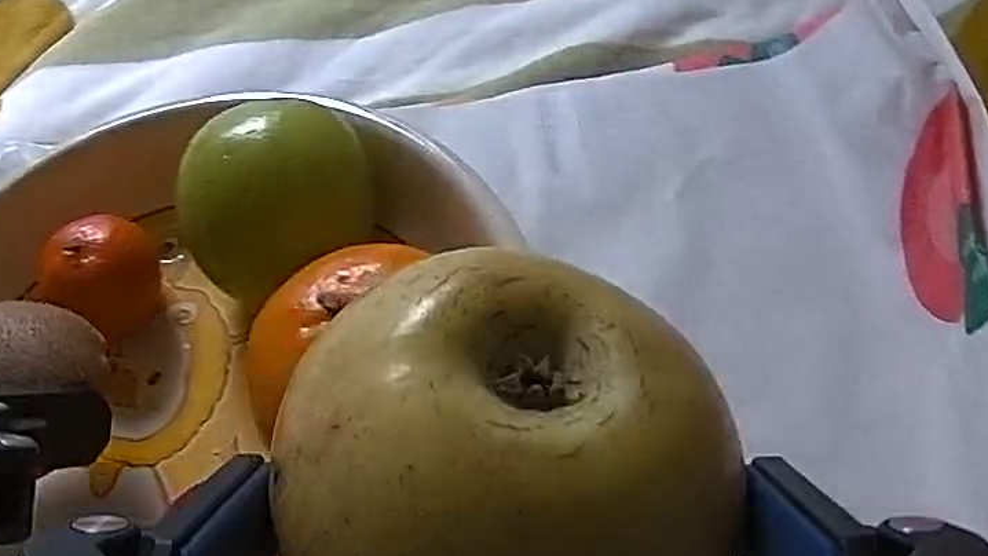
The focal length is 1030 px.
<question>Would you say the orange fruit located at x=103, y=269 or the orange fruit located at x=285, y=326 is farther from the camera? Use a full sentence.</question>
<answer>Between the orange fruit located at x=285, y=326 and the orange fruit located at x=103, y=269, the one that lies farther from the camera is the orange fruit located at x=103, y=269.</answer>
